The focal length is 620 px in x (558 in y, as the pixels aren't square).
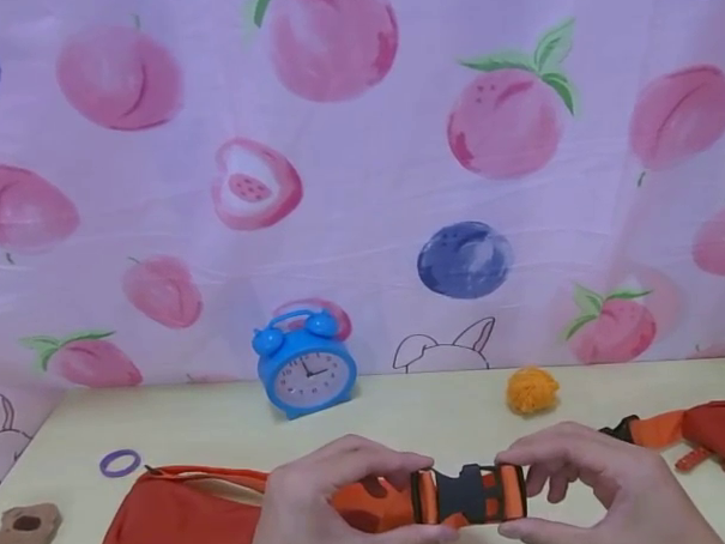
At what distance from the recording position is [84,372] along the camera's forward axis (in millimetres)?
780

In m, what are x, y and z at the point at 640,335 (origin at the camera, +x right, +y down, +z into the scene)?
(0.321, 0.081, 0.690)

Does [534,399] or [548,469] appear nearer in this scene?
[548,469]

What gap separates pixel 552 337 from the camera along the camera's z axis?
0.691 m

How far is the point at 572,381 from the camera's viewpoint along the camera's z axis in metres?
0.718

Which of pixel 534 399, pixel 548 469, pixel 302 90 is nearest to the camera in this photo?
pixel 548 469

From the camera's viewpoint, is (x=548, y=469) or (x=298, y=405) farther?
(x=298, y=405)

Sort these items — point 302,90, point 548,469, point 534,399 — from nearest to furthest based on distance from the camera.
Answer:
point 548,469
point 302,90
point 534,399

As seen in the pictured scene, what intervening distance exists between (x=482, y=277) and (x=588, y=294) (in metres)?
0.114

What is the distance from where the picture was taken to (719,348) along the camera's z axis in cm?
69.4

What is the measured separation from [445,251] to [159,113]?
0.304 m

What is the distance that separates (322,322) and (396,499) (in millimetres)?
301

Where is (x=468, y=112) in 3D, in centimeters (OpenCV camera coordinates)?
(9.6, -15.7, 56.3)

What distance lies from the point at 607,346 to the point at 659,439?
14.2cm

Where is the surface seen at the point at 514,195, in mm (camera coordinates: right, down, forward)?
(152, -83, 613)

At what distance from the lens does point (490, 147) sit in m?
0.581

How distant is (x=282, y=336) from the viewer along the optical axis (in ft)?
2.200

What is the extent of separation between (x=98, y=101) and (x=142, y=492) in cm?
39.5

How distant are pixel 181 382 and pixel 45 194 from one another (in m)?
0.320

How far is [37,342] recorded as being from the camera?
0.723 metres

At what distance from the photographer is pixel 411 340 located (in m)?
0.722

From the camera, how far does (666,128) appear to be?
21.01 inches
